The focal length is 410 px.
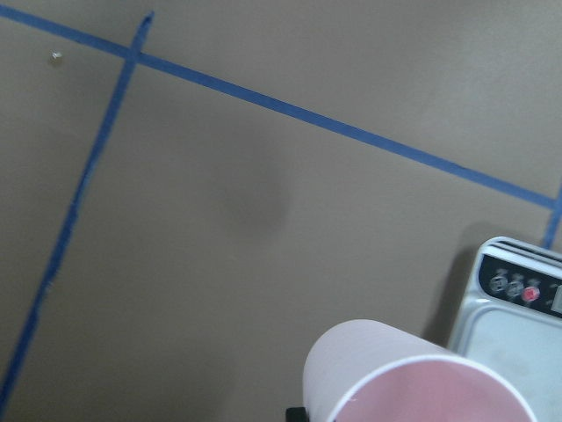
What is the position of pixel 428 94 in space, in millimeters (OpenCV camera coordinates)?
(130, -104, 359)

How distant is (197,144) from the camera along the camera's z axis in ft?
1.142

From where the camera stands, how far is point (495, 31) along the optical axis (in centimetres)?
36.3

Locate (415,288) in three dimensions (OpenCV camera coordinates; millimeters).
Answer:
(117, 66, 355)

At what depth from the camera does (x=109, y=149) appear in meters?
0.345

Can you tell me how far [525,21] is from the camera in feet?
1.196

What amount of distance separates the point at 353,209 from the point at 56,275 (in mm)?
256

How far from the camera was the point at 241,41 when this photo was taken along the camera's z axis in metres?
0.352

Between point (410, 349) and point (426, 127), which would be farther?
point (426, 127)

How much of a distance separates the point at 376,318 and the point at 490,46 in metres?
0.262

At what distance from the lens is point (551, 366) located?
1.078 ft

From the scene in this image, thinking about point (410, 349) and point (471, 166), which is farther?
point (471, 166)

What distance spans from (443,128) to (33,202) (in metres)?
0.356

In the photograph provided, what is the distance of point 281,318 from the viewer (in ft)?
1.145

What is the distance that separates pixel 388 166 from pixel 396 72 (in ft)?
0.272

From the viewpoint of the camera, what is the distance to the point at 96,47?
0.346 meters

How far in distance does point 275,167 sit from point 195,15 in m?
0.147

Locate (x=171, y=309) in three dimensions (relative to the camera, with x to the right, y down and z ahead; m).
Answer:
(-0.093, 0.081, 0.345)

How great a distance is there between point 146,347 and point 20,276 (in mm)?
120

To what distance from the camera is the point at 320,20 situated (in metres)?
0.355
